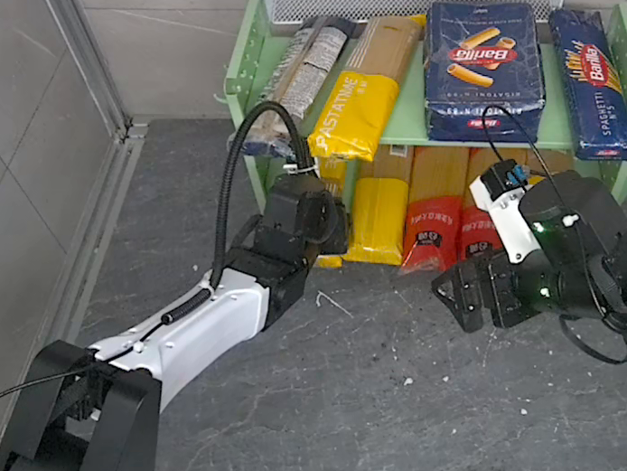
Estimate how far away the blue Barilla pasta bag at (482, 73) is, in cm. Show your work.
Physical span ~ 14.7 cm
Endpoints: (422, 73), (542, 73)
Span in pixels = 542 - 422 = 120 px
Focal length ~ 660 px
Distance = focal length * physical span / span in pixels = 660 * 14.7 / 120 = 80.8 cm
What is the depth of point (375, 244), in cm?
86.9
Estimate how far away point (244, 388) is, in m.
0.907
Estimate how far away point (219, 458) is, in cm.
84.9
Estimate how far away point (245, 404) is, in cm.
89.2
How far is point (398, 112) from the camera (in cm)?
86.1
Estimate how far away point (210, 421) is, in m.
0.880
